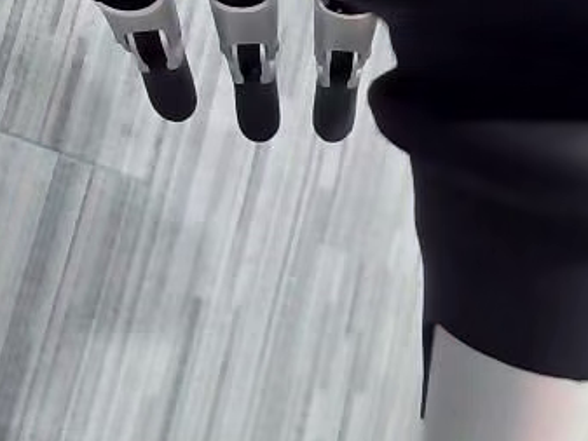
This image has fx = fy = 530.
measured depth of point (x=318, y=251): 0.878m
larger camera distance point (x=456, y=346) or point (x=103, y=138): Point (x=103, y=138)
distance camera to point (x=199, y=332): 0.763m
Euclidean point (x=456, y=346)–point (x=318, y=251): 0.797m
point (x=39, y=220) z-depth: 0.625m
